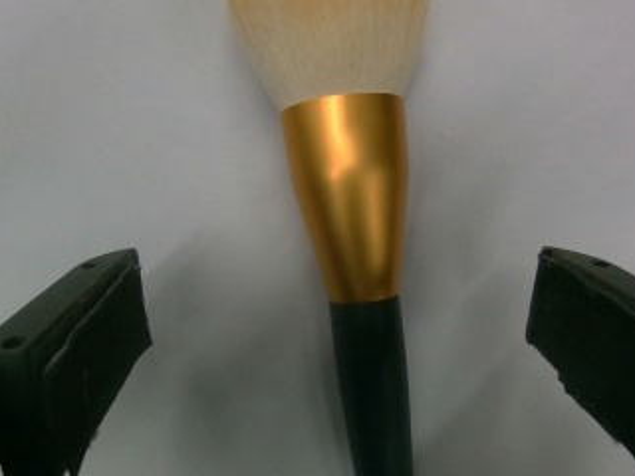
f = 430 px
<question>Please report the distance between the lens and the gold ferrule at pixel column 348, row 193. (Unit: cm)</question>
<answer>9.4 centimeters</answer>
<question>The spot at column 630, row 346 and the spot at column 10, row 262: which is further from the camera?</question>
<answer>the spot at column 10, row 262</answer>
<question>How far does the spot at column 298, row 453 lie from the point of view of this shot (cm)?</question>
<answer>11.6 centimeters</answer>
